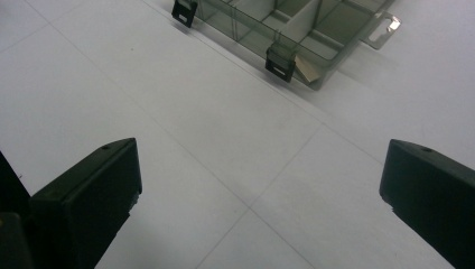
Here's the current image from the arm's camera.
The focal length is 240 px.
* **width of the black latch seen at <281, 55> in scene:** 26 millimetres.
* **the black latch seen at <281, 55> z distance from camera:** 198 millimetres.
